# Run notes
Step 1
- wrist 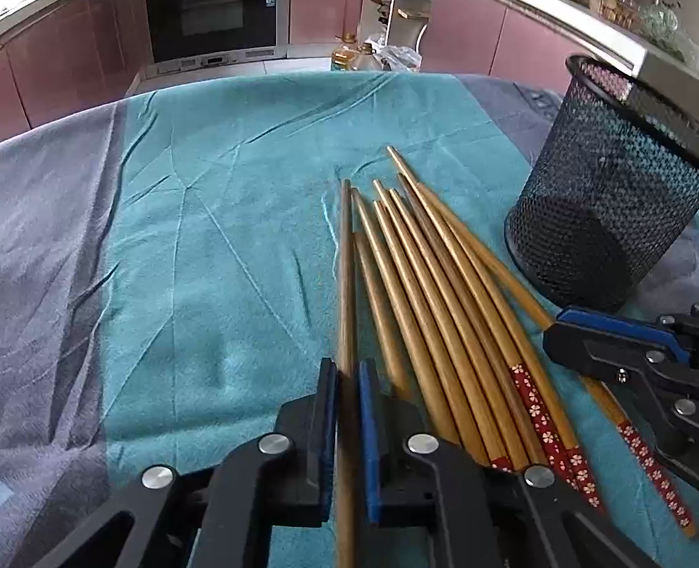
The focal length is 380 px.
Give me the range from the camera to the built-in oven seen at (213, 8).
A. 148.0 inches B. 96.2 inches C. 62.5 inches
C.
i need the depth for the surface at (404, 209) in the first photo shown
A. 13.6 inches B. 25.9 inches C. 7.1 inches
C.
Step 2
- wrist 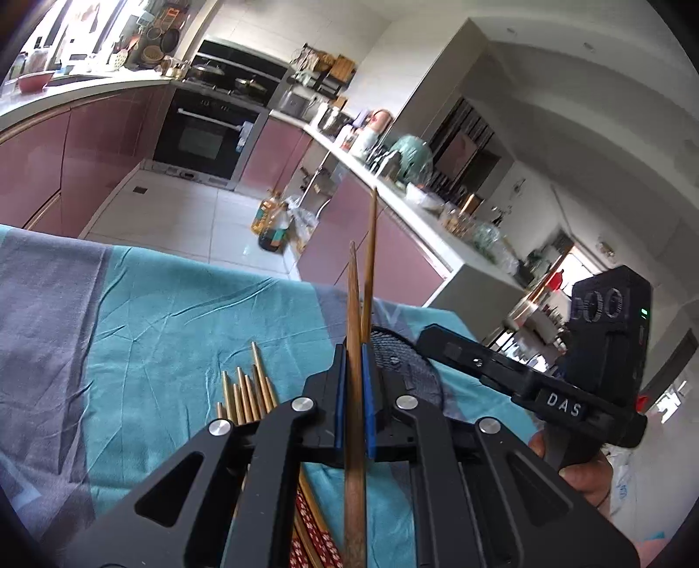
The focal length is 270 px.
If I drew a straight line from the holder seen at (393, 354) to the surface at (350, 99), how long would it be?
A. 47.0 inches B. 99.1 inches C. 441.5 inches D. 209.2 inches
B.
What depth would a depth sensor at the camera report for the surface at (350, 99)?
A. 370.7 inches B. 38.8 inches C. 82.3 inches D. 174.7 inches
C.
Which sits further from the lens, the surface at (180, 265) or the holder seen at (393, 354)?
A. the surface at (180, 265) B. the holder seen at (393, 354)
B.
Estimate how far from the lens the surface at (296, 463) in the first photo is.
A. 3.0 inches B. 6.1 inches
A.
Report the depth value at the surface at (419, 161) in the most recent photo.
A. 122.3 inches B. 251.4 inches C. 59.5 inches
C.
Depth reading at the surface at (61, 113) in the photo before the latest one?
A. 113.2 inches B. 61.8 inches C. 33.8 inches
C.
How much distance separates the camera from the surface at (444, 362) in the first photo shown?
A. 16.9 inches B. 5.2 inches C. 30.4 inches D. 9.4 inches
B.
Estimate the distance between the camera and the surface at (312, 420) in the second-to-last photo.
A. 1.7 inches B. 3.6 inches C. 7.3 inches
B.
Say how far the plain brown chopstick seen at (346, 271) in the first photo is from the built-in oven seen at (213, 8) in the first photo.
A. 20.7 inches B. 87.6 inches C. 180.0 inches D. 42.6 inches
B.
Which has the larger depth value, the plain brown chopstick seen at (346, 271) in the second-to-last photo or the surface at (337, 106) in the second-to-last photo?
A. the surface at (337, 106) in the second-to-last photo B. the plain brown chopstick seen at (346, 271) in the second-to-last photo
A.
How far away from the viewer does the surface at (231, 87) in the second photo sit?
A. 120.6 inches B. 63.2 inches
B.
